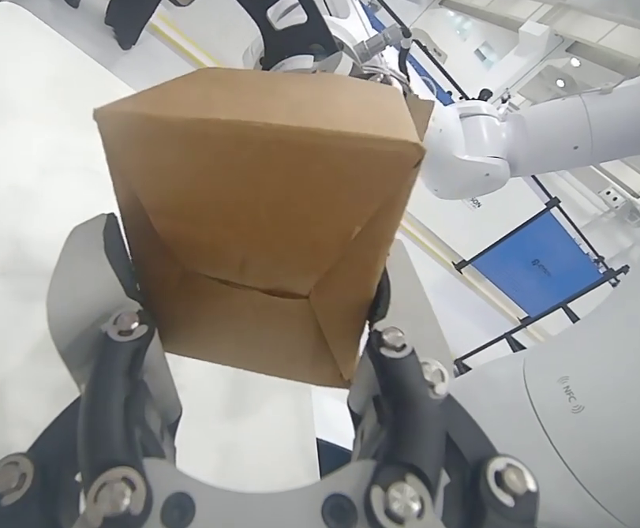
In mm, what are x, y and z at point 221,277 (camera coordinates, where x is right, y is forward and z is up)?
(-26, 98, -4)

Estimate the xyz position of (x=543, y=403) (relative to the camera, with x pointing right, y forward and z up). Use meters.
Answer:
(0.228, 0.420, -0.143)

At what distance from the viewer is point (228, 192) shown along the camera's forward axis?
84 mm

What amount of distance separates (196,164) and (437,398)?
72mm

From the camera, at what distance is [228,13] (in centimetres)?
242.9

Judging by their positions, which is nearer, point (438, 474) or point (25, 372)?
point (438, 474)

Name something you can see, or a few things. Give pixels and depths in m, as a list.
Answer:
- carton (262,194): 0.083 m

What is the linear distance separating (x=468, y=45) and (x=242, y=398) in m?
5.761

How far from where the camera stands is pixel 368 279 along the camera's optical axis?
100 millimetres

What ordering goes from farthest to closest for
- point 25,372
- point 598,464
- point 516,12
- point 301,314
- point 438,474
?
point 516,12, point 598,464, point 25,372, point 301,314, point 438,474

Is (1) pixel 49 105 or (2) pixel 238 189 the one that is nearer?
(2) pixel 238 189

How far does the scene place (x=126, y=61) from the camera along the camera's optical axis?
187.7 centimetres

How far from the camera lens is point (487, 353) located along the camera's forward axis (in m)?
3.005

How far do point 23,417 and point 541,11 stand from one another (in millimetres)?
6044

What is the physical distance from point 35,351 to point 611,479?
0.504m

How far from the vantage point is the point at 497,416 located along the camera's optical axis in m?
0.455

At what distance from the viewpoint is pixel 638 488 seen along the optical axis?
0.355 meters

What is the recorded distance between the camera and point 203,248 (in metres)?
0.093
